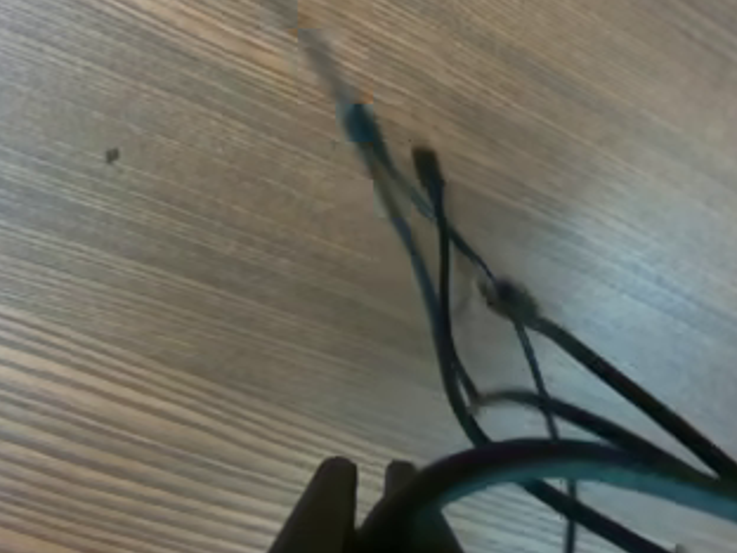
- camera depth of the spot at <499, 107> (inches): 12.5
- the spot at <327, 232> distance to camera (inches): 12.4
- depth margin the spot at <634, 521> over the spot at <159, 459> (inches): 3.2
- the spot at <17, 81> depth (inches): 10.5
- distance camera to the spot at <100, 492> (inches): 12.9
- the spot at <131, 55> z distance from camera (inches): 10.8
